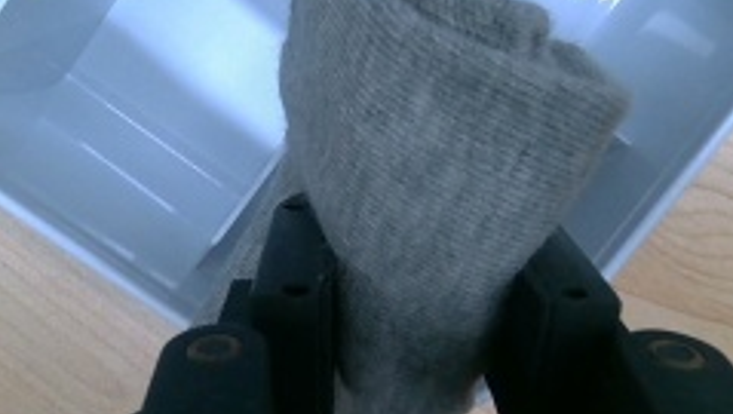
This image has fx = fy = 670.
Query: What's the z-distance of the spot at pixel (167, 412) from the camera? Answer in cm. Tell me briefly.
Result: The spot at pixel (167, 412) has a depth from the camera of 6.0 cm.
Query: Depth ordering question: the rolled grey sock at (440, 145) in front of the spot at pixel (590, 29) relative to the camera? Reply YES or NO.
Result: YES
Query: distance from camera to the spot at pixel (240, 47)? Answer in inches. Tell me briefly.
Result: The spot at pixel (240, 47) is at a depth of 7.4 in.
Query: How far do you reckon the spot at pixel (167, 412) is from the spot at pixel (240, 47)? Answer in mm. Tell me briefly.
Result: Between the spot at pixel (167, 412) and the spot at pixel (240, 47), the distance is 144 mm.
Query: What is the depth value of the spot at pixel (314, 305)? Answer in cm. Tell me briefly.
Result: In this image, the depth of the spot at pixel (314, 305) is roughly 7.5 cm.
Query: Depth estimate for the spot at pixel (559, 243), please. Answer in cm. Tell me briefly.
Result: The spot at pixel (559, 243) lies at roughly 8.9 cm from the camera.
